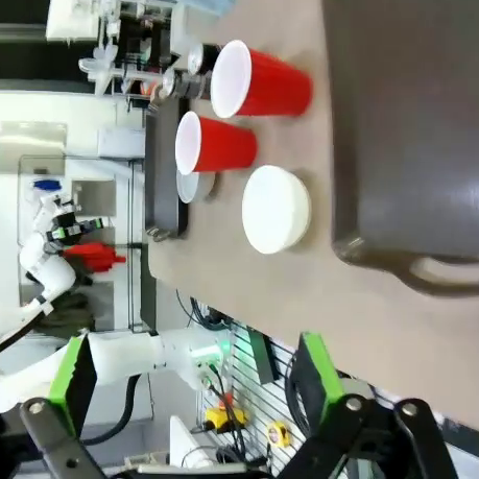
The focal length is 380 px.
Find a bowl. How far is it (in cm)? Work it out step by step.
Position in the image: (276, 211)
Opposite edges: (277, 166), (277, 253)
Size in the image = 253 − 166 = 87 px
Actual size ≈ 10.5 cm
Distance from the camera = focal length × actual size ÷ size in the image = 380 × 10.5 ÷ 87 = 45.9 cm
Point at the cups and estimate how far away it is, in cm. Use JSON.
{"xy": [262, 84], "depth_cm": 40.1}
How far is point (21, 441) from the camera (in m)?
0.092
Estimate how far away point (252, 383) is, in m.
0.862
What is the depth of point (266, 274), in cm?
55.9
